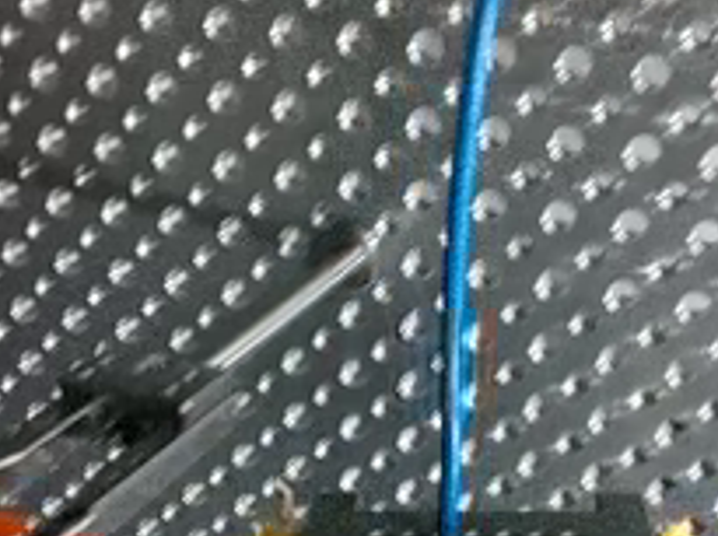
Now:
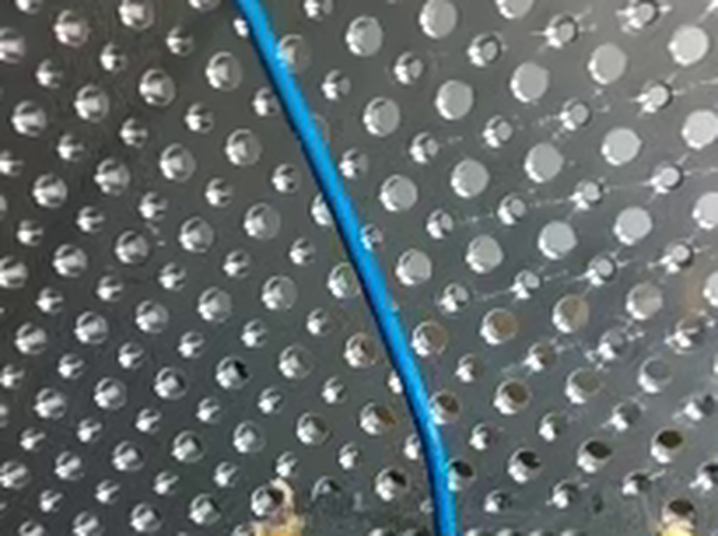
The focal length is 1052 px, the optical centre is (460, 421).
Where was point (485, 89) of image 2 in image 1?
[378, 484]
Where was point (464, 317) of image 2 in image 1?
out of view
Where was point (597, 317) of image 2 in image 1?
out of view
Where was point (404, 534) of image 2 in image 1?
on the gripper
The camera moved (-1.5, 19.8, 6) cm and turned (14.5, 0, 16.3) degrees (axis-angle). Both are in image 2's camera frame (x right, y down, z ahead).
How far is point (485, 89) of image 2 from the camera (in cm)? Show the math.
In image 1: (378, 484)
Lens distortion: small
With the camera's turn undone = (378, 484) rotated by (-14.5, 0, -16.3) degrees = (435, 780)
Disparity in y = 780 - 89 = 691 px
Pixels from centre = 780 - 421 = 359 px
Depth = (focal length * move down - pixels from centre * move ahead) / disparity = (1052 * 19.8 - 359 * 6) / 691 = (20829.6 - 2154) / 691 = 18675.6 / 691 = 27.0 cm
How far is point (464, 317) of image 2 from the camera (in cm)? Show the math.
In image 1: out of view, so can't triangulate
Estimated depth ≈ 28.8 cm
